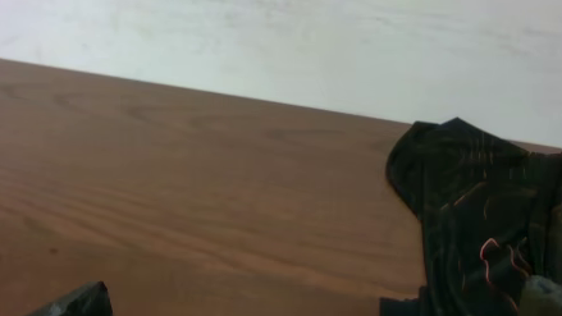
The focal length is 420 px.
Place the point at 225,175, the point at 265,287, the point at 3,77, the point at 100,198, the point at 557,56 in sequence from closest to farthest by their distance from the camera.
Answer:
the point at 265,287, the point at 100,198, the point at 225,175, the point at 557,56, the point at 3,77

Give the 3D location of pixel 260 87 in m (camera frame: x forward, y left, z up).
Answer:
(0.618, 0.029, 0.104)

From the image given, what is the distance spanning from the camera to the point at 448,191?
43.4 centimetres

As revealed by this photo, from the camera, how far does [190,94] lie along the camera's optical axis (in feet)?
2.071

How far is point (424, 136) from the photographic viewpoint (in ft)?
1.666

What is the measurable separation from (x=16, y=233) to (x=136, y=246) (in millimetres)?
100

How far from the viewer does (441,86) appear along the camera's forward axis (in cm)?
54.9

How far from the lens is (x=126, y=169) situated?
0.447m

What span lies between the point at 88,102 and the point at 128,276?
1.117ft

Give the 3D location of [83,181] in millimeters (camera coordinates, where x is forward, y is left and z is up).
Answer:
(427, 195, -23)

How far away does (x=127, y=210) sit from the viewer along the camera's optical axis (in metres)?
0.390

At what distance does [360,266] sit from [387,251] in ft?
0.108

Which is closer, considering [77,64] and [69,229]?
[69,229]

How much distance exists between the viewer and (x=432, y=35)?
0.524 metres

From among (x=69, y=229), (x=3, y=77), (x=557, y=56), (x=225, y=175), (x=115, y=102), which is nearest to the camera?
(x=69, y=229)

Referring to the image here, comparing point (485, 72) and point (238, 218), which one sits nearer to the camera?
point (238, 218)

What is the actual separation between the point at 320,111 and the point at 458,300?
14.35 inches

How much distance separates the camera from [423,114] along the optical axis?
0.573 meters

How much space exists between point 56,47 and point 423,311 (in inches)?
25.81

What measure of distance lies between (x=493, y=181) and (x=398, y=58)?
0.667ft

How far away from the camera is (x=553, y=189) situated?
16.73 inches

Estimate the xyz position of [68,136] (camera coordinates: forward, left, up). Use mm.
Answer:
(502, 246, 25)

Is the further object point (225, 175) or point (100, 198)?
point (225, 175)
